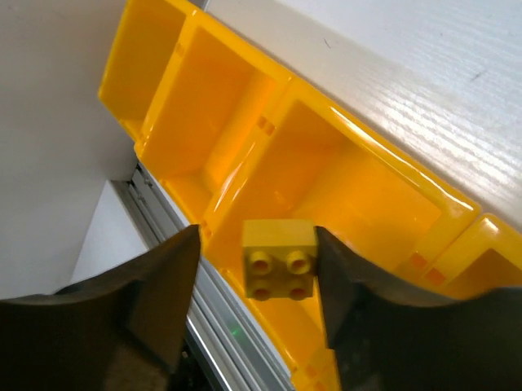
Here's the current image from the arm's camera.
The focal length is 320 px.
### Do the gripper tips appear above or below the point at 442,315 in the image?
Above

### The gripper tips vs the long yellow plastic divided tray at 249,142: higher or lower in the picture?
Lower

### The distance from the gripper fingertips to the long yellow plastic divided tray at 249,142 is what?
About 8.0 centimeters

